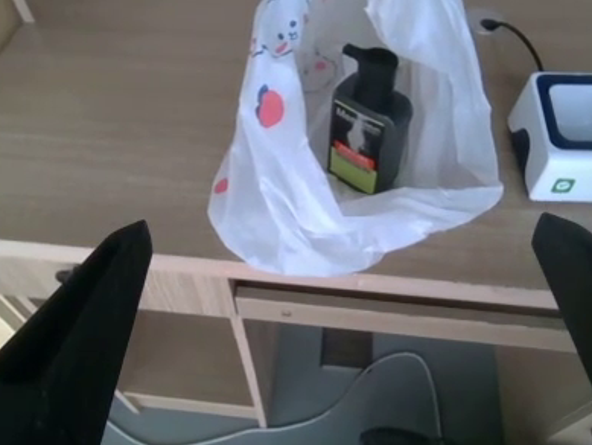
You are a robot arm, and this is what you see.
> Teleop here, how wide is the pump bottle so I can set the jaws?
A: 2.4 cm
B: 4.8 cm
C: 3.4 cm
D: 6.7 cm
D
> The pump bottle to the bag, how far?
A: 4.9 cm
B: 10.7 cm
C: 23.5 cm
B
